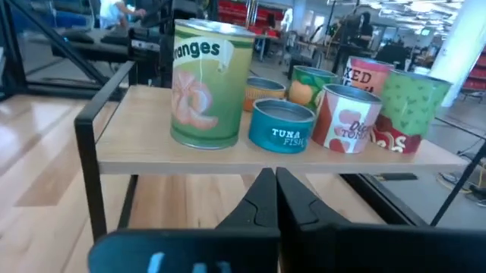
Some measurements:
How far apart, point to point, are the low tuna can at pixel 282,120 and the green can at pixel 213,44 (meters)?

0.096m.

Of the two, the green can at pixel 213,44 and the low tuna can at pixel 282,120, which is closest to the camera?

The green can.

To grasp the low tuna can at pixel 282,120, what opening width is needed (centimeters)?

6.3cm.

